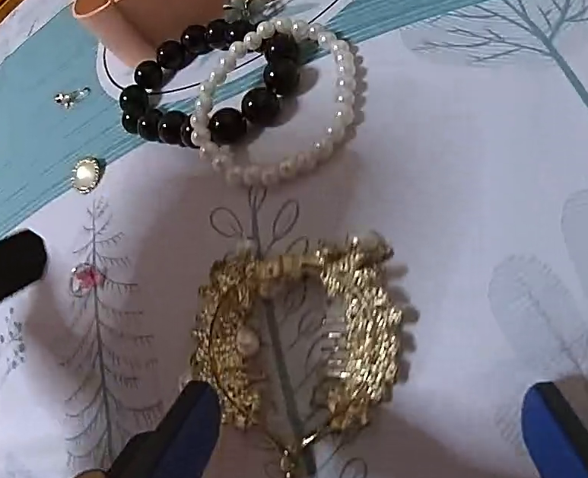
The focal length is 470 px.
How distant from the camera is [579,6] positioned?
0.490 ft

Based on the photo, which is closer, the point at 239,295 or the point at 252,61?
the point at 239,295

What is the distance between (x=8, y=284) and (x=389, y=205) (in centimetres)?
13.0

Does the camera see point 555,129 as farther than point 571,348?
Yes

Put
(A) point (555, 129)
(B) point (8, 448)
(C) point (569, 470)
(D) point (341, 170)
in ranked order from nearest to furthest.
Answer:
1. (C) point (569, 470)
2. (A) point (555, 129)
3. (D) point (341, 170)
4. (B) point (8, 448)

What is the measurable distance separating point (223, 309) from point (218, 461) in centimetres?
5.3

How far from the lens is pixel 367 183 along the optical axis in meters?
0.16

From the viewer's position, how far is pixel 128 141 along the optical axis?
225mm

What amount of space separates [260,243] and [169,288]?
43 mm

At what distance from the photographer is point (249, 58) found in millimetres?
209

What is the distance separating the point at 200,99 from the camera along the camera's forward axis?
18.3 centimetres

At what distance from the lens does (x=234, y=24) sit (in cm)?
20.4

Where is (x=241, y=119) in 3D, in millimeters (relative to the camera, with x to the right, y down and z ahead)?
(-22, -48, 183)

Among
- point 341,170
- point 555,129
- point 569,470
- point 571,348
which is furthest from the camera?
point 341,170

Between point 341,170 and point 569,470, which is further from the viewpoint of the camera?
point 341,170

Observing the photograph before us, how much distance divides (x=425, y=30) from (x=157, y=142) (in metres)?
0.13

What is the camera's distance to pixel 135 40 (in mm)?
225

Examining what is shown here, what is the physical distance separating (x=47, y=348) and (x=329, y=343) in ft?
0.48

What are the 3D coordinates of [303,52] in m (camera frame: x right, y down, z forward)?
(0.002, -0.083, 0.196)

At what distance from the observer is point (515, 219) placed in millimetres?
133

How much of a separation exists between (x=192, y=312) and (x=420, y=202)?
0.09 m

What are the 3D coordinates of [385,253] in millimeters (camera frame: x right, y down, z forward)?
(29, 4, 147)

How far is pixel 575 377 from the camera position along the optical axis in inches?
4.30
